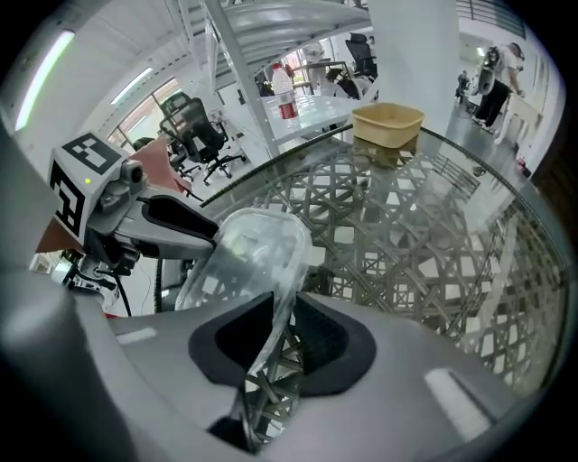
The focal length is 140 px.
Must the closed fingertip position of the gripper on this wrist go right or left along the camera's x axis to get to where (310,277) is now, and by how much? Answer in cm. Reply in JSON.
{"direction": "right", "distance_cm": 3.1}

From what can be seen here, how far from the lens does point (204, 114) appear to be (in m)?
1.10

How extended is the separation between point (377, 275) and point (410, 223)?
0.08m

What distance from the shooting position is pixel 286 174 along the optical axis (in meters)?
0.22

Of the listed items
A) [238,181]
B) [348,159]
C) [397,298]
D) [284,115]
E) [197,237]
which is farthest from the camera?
[284,115]

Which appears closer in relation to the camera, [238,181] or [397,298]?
[397,298]

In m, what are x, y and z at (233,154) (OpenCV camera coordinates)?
(-0.919, -1.254, 2.108)

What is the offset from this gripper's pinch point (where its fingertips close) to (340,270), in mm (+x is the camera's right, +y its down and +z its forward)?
(60, -11, 21)

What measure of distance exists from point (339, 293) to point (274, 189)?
0.17 m

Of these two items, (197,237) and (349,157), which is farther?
(349,157)

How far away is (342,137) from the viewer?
0.795 feet

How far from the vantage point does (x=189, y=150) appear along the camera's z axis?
4.307ft

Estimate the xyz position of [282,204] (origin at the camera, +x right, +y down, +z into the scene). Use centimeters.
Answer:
(-0.7, -3.3, 19.2)

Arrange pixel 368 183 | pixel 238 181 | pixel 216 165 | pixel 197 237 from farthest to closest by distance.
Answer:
pixel 216 165 → pixel 238 181 → pixel 368 183 → pixel 197 237

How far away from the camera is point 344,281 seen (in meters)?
0.12

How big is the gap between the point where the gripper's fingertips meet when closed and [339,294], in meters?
0.06

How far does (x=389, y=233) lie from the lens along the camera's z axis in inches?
5.05

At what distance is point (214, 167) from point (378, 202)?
7.053 feet

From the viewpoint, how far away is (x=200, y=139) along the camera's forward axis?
1269 mm

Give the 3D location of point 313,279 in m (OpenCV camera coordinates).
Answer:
(0.027, 0.052, 0.131)

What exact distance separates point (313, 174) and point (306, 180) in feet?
0.05

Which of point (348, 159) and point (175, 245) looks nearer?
point (175, 245)

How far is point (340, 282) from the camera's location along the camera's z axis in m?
0.12

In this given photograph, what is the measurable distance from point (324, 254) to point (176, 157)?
3097 mm

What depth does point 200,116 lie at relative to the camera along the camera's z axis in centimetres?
109.6

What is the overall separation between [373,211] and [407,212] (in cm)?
4.4
